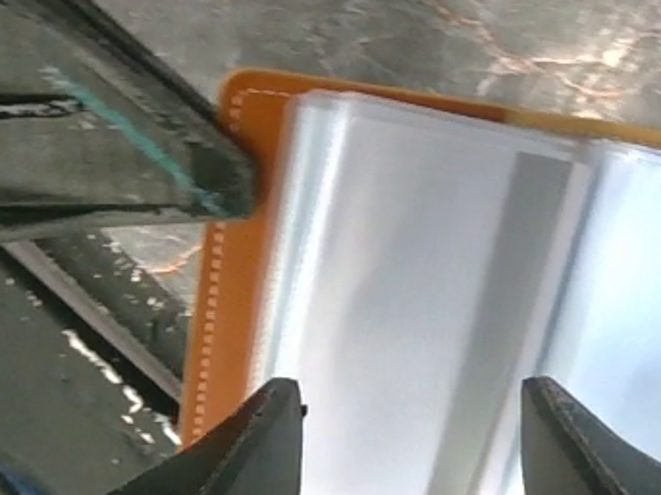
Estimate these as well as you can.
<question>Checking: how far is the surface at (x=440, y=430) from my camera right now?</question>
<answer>19 centimeters</answer>
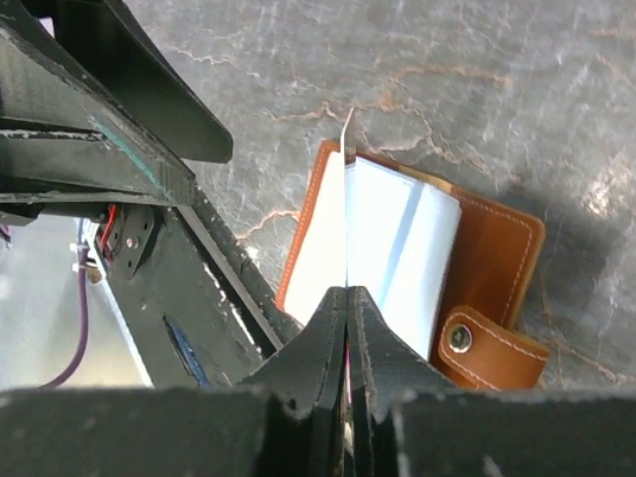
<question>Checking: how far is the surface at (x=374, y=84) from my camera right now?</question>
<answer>27 centimeters</answer>
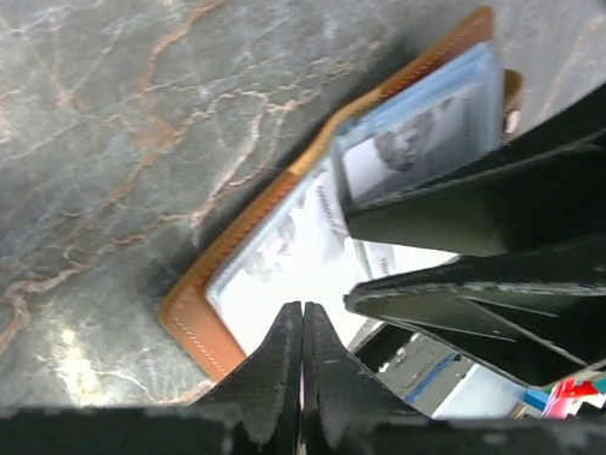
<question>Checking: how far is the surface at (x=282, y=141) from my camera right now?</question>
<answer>16 centimeters</answer>
